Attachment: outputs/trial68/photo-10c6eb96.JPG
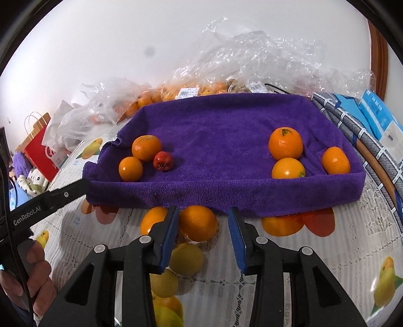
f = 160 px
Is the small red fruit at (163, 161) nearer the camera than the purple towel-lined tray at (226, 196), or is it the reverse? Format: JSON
{"answer": "purple towel-lined tray"}
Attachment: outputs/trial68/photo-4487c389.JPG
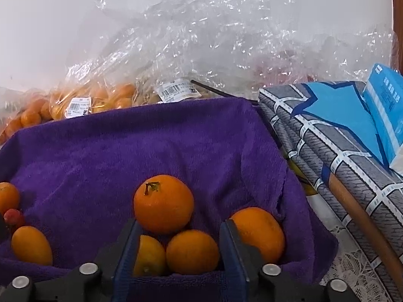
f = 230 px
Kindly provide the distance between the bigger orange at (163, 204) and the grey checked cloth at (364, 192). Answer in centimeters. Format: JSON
{"answer_cm": 13.7}
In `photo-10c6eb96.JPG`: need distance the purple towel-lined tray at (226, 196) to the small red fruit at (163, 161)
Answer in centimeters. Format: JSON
{"answer_cm": 9.1}
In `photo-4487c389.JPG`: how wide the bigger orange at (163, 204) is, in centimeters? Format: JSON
{"answer_cm": 4.2}
